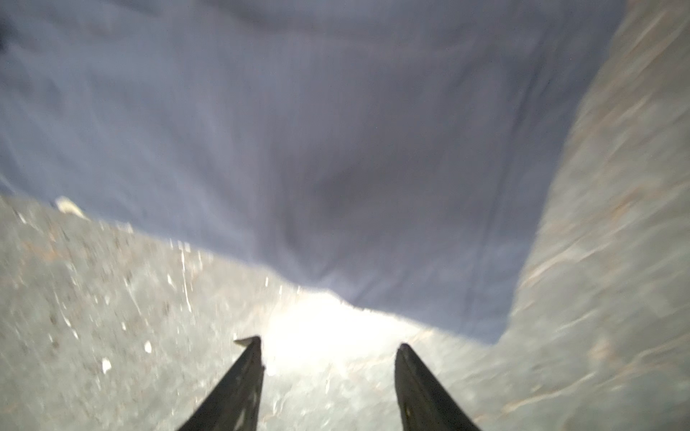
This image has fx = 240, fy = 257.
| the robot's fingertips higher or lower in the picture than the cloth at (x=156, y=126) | lower |
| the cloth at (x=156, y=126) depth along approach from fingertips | 119mm |
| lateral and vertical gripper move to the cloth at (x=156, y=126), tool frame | left 121mm, up 63mm |
